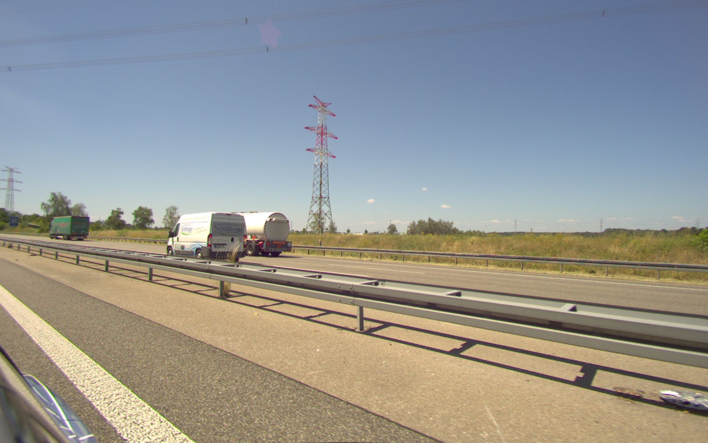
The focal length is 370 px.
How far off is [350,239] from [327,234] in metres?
4.20

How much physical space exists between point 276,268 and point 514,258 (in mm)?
13528

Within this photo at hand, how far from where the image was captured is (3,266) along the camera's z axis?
14.5m

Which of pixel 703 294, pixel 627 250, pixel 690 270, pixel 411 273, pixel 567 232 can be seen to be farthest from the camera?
pixel 567 232

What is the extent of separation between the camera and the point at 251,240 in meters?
15.3

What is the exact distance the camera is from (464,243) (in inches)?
1074

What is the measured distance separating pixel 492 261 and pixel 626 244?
24.0ft

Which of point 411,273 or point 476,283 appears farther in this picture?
point 411,273

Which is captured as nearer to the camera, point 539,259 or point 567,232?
point 539,259

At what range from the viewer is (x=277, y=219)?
16408 millimetres

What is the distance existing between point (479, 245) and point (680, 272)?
10957 mm

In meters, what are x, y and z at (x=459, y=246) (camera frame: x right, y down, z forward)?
(8.17, 1.87, 27.08)

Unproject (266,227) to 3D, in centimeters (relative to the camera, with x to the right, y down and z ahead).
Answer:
(-358, 31, 1594)

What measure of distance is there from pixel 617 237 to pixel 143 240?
194 ft

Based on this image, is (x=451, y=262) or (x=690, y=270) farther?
(x=451, y=262)

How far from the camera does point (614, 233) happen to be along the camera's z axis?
22.7 m

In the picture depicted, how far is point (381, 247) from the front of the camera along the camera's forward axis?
103 ft

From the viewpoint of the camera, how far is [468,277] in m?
14.7

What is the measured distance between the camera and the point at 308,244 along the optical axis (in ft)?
86.5

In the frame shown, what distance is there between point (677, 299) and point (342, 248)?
2189cm

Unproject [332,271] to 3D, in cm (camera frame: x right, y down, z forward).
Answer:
(-66, 207, 1519)

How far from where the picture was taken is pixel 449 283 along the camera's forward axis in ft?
38.6

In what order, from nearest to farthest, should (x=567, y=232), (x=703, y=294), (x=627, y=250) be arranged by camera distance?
(x=703, y=294) < (x=627, y=250) < (x=567, y=232)
